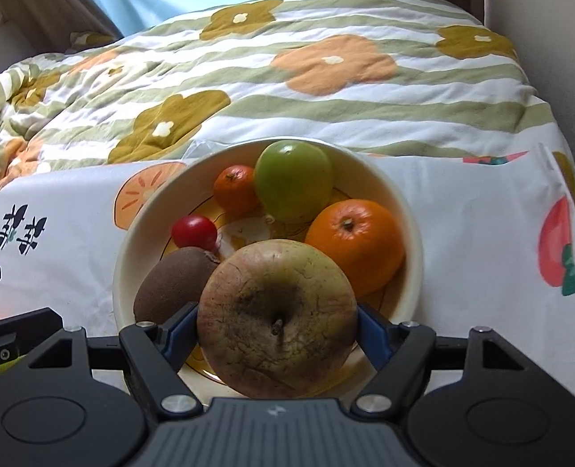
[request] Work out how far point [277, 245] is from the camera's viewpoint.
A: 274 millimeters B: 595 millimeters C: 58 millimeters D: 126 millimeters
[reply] D: 126 millimeters
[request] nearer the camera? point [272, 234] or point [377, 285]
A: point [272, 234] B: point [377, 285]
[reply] B: point [377, 285]
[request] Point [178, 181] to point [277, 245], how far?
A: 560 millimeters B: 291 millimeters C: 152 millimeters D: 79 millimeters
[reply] C: 152 millimeters
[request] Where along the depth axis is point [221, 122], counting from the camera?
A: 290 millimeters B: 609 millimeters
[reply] B: 609 millimeters
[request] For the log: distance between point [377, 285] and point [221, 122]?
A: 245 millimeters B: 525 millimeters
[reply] B: 525 millimeters
